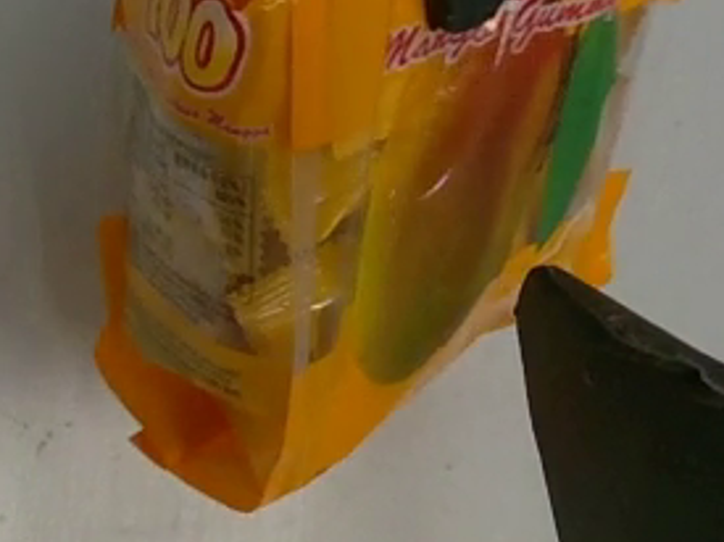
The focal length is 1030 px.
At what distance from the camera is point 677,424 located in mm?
98

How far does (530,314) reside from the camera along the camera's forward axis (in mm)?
149

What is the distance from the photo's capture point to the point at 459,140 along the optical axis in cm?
21.2

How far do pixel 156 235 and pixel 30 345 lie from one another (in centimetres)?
10.4

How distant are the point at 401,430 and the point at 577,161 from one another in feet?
0.44

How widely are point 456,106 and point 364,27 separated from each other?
1.36 inches

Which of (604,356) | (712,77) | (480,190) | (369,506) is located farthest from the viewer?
(712,77)

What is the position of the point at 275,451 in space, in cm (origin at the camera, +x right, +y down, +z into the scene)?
(-1.8, 3.7, 21.8)

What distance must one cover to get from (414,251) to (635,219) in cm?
19.8

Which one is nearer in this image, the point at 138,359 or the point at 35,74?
the point at 138,359

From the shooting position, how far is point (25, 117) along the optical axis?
0.942 ft

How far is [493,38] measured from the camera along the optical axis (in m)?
0.20

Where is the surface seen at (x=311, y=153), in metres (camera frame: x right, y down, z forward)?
(-0.009, -0.021, 0.184)

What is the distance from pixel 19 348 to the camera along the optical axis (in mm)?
289

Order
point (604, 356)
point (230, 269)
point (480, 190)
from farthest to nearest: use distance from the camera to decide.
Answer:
point (480, 190), point (230, 269), point (604, 356)

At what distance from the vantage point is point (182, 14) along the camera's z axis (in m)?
0.17

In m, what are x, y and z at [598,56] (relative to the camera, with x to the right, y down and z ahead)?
(0.052, -0.048, 0.231)

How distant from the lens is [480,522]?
36.6cm

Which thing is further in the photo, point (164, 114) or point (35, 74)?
point (35, 74)

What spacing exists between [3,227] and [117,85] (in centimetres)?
5.4

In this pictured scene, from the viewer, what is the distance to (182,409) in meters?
0.23

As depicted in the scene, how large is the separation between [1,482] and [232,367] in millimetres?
114

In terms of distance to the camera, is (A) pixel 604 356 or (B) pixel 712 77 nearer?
(A) pixel 604 356
